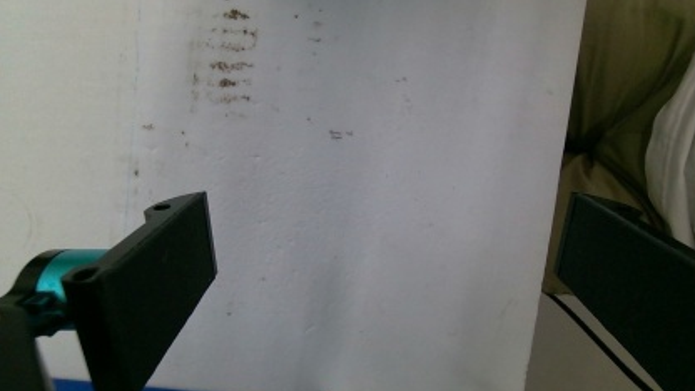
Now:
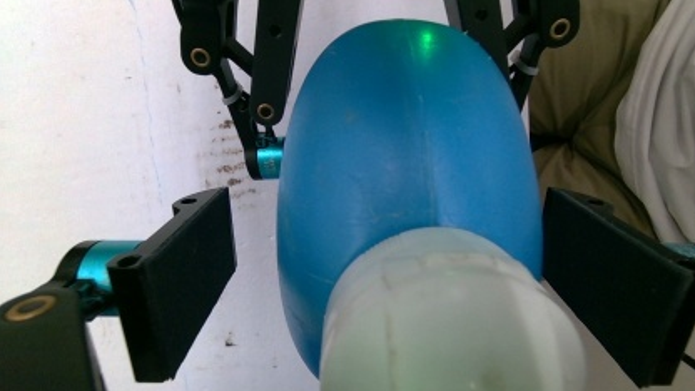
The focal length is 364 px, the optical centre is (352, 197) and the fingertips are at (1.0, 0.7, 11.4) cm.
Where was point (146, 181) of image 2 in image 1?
[122, 60]
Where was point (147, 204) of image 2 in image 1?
[118, 88]
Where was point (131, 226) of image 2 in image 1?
[93, 110]
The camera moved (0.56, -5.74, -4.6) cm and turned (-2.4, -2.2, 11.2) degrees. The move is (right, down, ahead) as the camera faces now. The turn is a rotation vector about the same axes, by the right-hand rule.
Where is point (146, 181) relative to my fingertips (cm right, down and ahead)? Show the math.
Same point in image 1: (122, 60)
Lens distortion: small
Corrected for the turn = (122, 60) rotated by (2.4, 2.2, -11.2) degrees = (115, 92)
Parallax in y = 92 − 181 = -89 px
Pixels from centre = 92 − 197 = -105 px
Depth = (focal length × move down − pixels from centre × move ahead) ÷ parallax = (364 × (-5.74) − (-105) × (-4.6)) ÷ (-89) = (-2089.36 − 483) ÷ (-89) = -2572.36 ÷ (-89) = 28.9 cm
Right of the camera ≈ -16.6 cm
Down from the camera ≈ -1.3 cm
Offset = (right, down, depth) − fingertips = (-16.6, -1.3, 28.9) − (1.0, 0.7, 11.4) = (-17.6, -2.0, 17.5) cm
Between the fingers? no
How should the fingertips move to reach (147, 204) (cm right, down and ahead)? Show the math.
Same point in image 1: (118, 88)
Lens distortion: small
Corrected for the turn = (118, 88) rotated by (2.4, 2.2, -11.2) degrees = (117, 120)
Parallax in y = 120 − 204 = -84 px
Pixels from centre = 120 − 197 = -77 px
Depth = (focal length × move down − pixels from centre × move ahead) ÷ parallax = (364 × (-5.74) − (-77) × (-4.6)) ÷ (-84) = (-2089.36 − 354.2) ÷ (-84) = -2443.56 ÷ (-84) = 29.1 cm
Right of the camera ≈ -16.6 cm
Down from the camera ≈ 0.6 cm
Offset = (right, down, depth) − fingertips = (-16.6, 0.6, 29.1) − (1.0, 0.7, 11.4) = (-17.6, -0.1, 17.7) cm
Between the fingers? no
